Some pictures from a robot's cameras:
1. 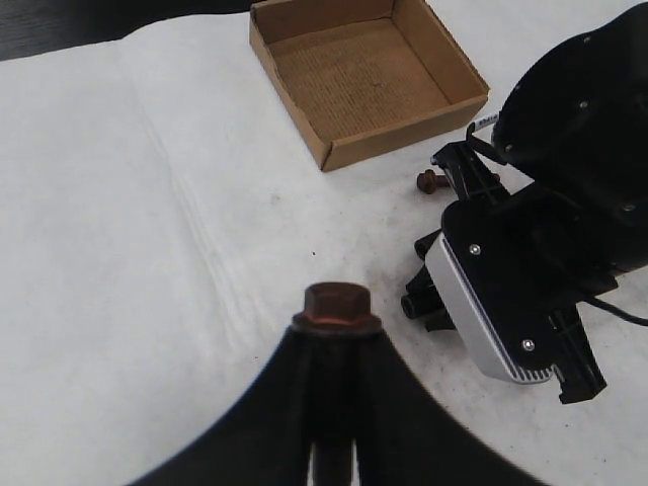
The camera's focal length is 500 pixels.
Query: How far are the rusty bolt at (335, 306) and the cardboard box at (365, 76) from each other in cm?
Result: Approximately 38.4 centimetres.
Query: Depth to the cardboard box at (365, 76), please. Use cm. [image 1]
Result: Approximately 46.0 centimetres.
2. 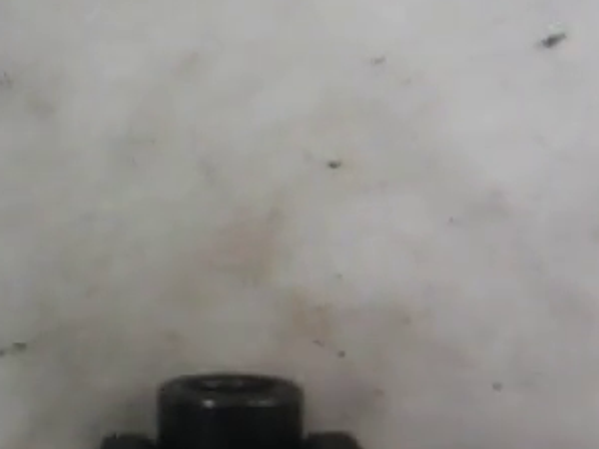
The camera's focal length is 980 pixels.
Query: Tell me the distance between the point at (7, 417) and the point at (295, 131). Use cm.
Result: Approximately 5.4 centimetres.
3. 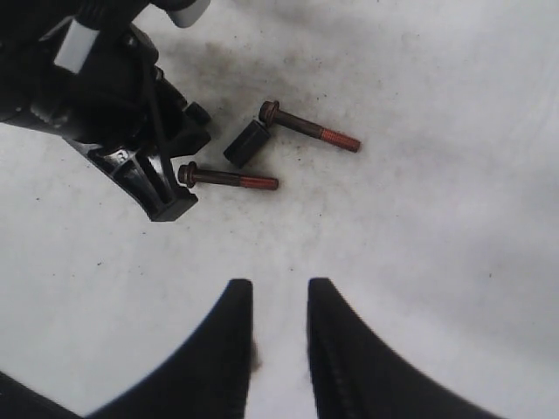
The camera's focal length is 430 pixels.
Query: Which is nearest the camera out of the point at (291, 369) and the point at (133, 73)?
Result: The point at (133, 73).
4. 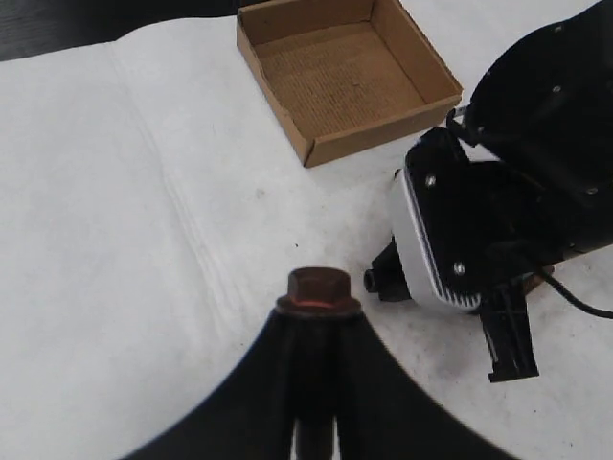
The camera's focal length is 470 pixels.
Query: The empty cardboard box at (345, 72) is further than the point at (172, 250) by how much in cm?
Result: Approximately 11.5 centimetres.
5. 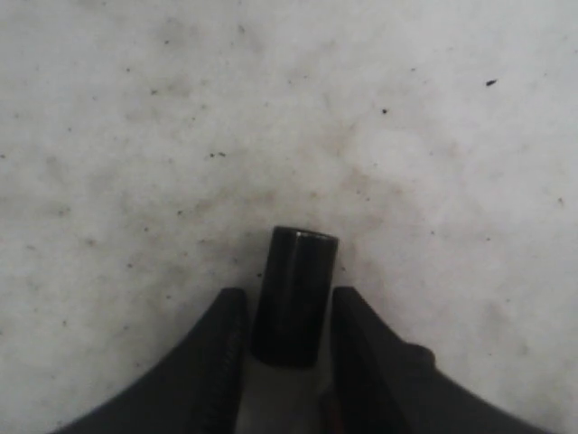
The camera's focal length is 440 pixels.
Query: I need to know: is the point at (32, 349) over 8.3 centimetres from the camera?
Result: Yes.
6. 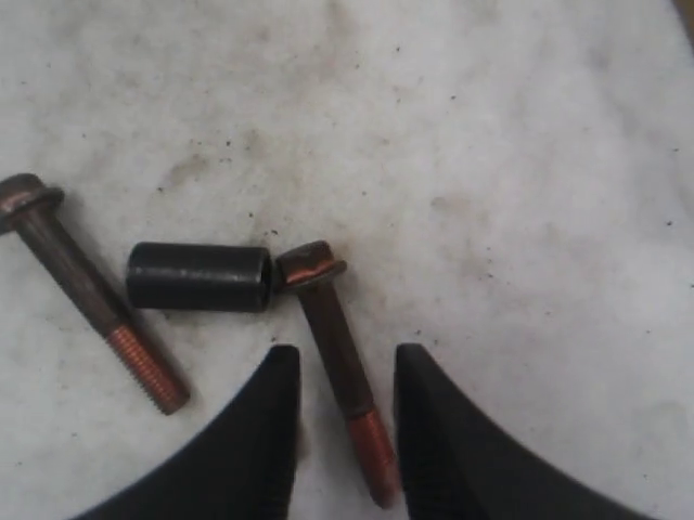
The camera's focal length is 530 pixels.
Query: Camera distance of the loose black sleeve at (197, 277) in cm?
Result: Approximately 13.3 centimetres.
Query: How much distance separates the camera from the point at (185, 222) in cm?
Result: Approximately 14.9 centimetres.
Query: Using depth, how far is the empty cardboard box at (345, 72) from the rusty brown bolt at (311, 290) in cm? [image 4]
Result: Approximately 38.9 centimetres.
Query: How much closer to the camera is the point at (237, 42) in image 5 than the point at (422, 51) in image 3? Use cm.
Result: 17.0 centimetres.
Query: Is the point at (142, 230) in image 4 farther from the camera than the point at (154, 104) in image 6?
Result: Yes.
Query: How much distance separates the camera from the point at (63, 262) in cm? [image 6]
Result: Approximately 13.8 centimetres.
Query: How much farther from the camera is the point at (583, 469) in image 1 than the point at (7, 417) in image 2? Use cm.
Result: 20.1 centimetres.
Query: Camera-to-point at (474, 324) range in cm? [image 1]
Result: Approximately 22.1 centimetres.
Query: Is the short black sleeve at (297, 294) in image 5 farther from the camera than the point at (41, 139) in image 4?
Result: No.
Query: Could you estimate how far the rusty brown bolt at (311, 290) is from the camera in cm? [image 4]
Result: Approximately 10.8 centimetres.
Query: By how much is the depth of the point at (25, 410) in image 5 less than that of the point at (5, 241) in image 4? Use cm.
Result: 21.7 centimetres.
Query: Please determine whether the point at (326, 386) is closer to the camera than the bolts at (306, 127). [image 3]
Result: Yes.
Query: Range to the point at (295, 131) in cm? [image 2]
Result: Approximately 13.3 centimetres.
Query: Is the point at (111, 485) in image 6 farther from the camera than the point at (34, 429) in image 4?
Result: No.
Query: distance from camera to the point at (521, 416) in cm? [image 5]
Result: Approximately 13.4 centimetres.
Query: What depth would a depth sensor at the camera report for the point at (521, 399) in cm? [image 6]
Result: Approximately 15.1 centimetres.
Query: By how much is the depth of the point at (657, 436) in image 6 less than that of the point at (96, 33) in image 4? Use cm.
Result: 28.0 centimetres.
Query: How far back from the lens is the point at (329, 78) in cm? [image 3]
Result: Approximately 30.4 centimetres.
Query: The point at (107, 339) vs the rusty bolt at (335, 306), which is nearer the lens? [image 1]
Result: The rusty bolt at (335, 306).
